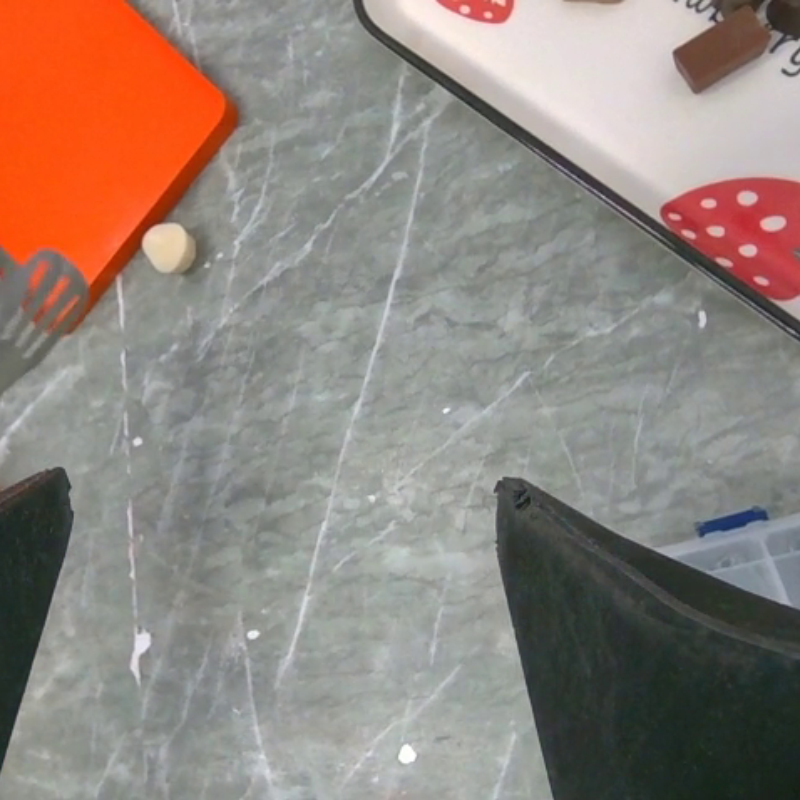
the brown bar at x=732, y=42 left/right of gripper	right
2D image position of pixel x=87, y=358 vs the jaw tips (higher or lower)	higher
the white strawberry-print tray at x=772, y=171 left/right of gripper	right
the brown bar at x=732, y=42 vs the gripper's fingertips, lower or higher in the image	higher
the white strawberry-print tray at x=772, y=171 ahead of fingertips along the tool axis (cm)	21.3
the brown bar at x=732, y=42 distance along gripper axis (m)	0.257
